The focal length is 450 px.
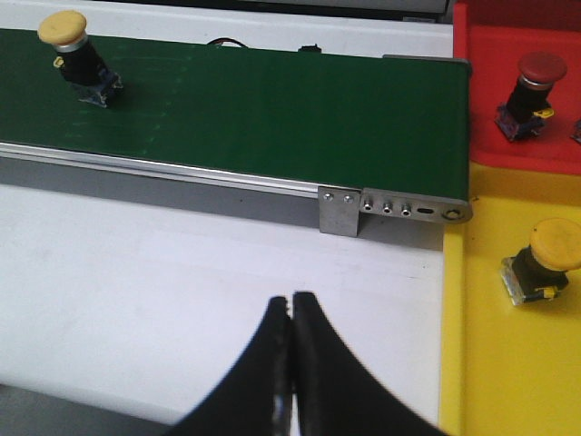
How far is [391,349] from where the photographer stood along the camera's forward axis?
1.115 feet

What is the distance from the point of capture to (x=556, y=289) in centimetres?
31.3

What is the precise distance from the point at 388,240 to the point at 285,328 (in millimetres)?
310

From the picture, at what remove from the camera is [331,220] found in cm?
37.7

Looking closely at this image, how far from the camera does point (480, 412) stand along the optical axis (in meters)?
0.309

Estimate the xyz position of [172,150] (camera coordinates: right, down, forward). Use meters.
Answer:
(-0.095, -0.047, 0.372)

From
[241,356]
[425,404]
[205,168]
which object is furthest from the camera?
[205,168]

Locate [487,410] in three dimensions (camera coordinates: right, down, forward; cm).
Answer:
(13.7, 13.9, 30.9)

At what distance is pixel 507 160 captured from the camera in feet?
1.263

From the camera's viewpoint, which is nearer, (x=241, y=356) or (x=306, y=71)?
(x=241, y=356)

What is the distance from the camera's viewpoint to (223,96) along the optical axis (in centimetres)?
40.1

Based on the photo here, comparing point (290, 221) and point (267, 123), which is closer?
point (267, 123)

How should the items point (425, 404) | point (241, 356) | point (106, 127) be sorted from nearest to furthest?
point (241, 356)
point (425, 404)
point (106, 127)

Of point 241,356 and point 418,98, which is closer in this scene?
point 241,356

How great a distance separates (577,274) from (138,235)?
372 mm

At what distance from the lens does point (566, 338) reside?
1.084ft

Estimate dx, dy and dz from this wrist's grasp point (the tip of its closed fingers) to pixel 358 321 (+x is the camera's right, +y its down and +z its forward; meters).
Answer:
(0.053, 0.058, 0.237)

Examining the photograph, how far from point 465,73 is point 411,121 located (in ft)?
0.244

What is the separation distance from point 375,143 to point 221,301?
0.180 m

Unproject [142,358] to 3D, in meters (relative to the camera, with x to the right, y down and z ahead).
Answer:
(-0.113, 0.117, 0.350)

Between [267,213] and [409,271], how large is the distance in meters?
0.136

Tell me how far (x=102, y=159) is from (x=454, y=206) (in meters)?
0.283

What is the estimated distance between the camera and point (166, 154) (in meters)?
0.369

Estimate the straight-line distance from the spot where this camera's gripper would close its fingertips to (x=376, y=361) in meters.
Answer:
0.243

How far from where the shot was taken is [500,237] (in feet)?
1.247

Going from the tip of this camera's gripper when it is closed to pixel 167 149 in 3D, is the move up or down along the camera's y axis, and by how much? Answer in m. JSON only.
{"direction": "up", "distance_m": 0.080}

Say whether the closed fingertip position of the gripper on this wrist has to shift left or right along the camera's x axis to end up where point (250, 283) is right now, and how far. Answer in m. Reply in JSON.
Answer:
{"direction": "left", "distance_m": 0.035}
